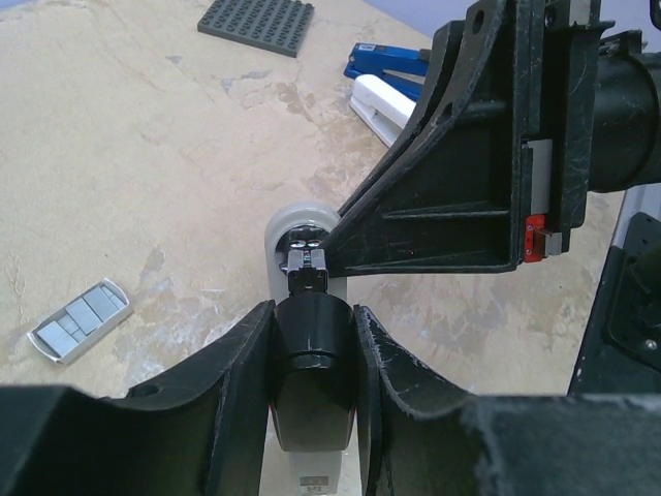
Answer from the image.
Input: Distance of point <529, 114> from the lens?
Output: 142 mm.
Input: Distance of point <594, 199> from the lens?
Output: 477 mm.
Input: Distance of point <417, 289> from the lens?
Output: 354 mm.
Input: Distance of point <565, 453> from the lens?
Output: 31 mm.
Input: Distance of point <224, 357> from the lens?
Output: 96 mm.
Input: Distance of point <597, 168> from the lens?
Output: 159 mm.
